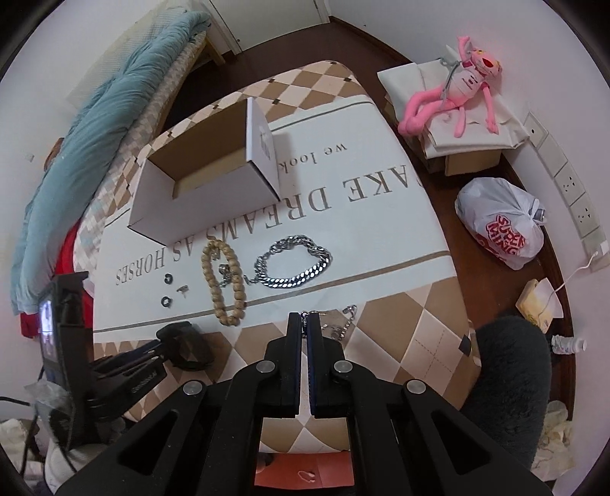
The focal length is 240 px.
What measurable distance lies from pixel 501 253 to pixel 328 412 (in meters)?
0.628

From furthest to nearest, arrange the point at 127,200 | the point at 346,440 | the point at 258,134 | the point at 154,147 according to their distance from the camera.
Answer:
the point at 154,147 > the point at 127,200 > the point at 258,134 > the point at 346,440

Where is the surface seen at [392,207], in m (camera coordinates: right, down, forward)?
(0.086, -0.051, 0.211)

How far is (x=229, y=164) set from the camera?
29.5cm

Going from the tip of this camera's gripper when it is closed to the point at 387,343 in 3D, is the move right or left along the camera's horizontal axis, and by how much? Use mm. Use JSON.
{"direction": "right", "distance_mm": 69}

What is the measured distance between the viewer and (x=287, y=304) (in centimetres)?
21.5

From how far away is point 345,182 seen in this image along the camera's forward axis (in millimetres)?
235

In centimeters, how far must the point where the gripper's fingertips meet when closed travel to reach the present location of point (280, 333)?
8.8

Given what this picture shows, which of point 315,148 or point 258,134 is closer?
point 258,134

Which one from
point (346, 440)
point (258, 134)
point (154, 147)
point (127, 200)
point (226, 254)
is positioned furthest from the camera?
point (154, 147)

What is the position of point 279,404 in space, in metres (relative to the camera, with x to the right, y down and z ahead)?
(-0.008, 0.047, 0.066)

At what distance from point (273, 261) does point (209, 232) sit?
9.9 centimetres

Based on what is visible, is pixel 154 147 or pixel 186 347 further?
pixel 154 147

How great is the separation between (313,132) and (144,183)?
23.9cm

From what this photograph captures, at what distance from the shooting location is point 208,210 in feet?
0.778

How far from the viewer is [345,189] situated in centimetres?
23.2

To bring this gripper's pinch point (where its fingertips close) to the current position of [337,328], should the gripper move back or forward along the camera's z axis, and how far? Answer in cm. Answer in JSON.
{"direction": "forward", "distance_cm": 6.6}

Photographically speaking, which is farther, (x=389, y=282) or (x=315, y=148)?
(x=315, y=148)

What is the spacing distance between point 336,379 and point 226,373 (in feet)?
0.588

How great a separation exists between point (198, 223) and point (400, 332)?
24.3 cm

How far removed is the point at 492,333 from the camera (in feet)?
0.547

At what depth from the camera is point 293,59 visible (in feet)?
3.770

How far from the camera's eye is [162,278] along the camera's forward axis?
0.901ft

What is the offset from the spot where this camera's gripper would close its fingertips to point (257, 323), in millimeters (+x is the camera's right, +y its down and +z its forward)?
(-44, 24, 88)

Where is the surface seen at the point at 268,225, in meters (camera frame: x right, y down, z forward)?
(-0.037, -0.037, 0.247)

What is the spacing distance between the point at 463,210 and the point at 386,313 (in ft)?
1.827

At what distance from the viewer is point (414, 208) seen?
0.671ft
